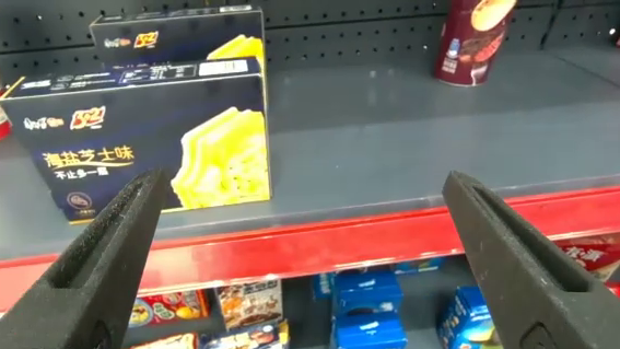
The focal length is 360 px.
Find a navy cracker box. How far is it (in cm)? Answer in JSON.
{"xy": [145, 138], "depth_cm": 23.6}
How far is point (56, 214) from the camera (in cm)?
29.1
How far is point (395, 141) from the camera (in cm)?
34.6
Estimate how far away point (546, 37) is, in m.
0.504
